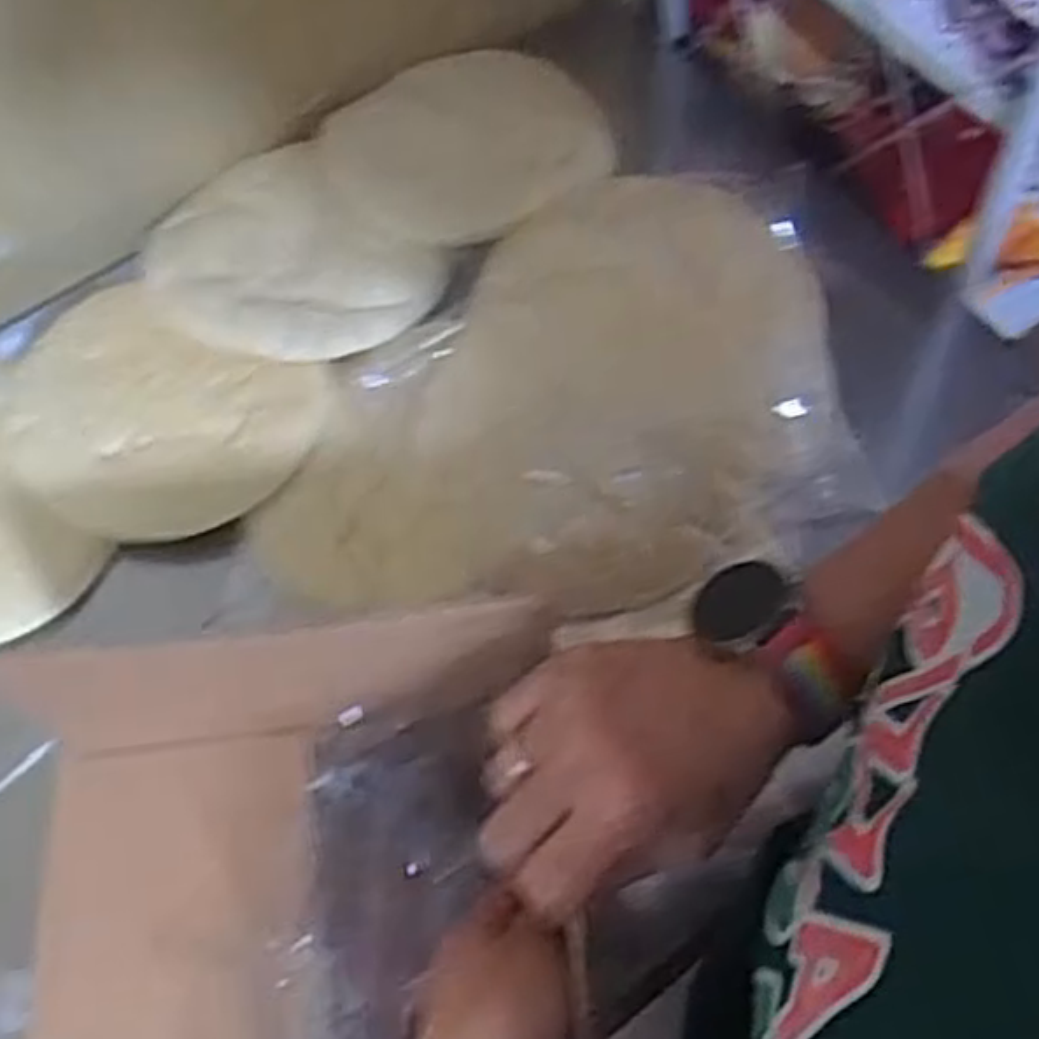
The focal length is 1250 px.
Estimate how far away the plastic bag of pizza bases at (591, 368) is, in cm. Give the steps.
Endpoints: (306, 464), (860, 464)
True size ≈ 34.3 cm
Size in pixels = 860 − 306 = 554 px
Distance = focal length × true size / size in pixels = 1250 × 34.3 / 554 = 77.4 cm
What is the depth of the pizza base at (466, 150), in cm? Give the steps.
Endpoints: (352, 210), (577, 84)
True size ≈ 18.0 cm
Size in pixels = √((577 − 352)² + (210 − 84)²) = 258 px
Distance = focal length × true size / size in pixels = 1250 × 18.0 / 258 = 87.2 cm
